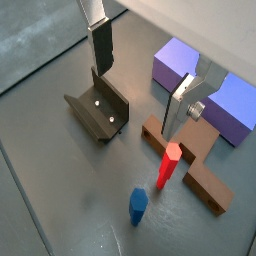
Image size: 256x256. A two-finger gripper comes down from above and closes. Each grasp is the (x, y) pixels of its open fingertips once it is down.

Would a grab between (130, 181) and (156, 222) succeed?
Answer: Yes

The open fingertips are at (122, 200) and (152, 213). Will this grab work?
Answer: Yes

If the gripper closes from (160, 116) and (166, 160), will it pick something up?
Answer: No

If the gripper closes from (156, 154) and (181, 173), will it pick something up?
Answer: Yes

